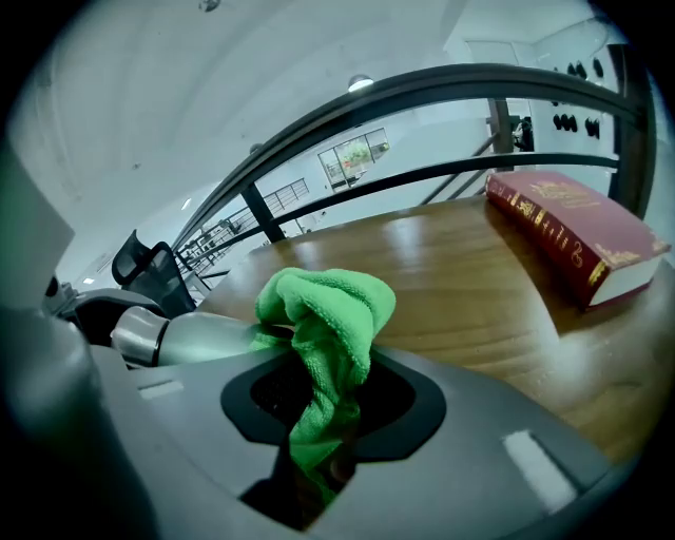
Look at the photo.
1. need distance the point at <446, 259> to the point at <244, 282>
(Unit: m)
Approximately 0.413 m.
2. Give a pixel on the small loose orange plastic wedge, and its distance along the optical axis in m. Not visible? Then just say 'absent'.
absent
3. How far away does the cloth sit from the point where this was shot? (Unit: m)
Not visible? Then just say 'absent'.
Approximately 0.070 m.
